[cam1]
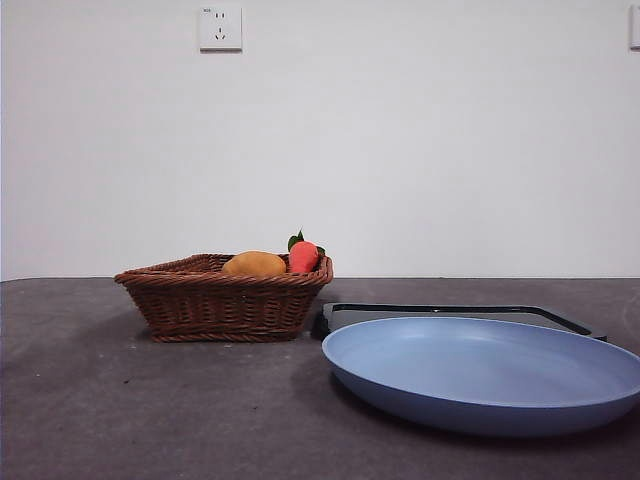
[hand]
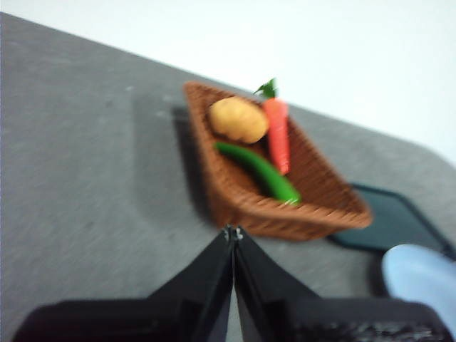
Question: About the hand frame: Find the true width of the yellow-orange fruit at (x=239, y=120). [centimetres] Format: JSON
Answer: {"result_cm": 6.6}

